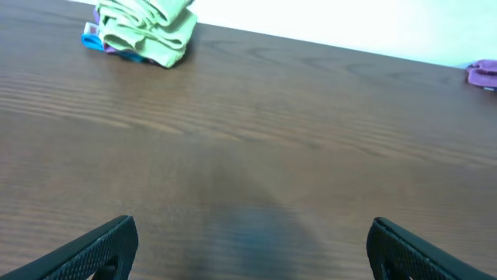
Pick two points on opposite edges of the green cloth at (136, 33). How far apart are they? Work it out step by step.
Actual size ≈ 12.8 cm
Edge pixels: (102, 33), (192, 33)
Apparent size = 192 - 102 = 90 px
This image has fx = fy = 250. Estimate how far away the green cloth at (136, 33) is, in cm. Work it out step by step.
Depth = focal length · actual size / apparent size = 250 · 12.8 / 90 = 35.6 cm
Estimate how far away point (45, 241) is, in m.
0.20
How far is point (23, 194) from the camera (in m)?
0.22
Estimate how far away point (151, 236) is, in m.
0.22
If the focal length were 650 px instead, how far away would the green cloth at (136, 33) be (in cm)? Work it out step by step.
Depth = focal length · actual size / apparent size = 650 · 12.8 / 90 = 92.4 cm
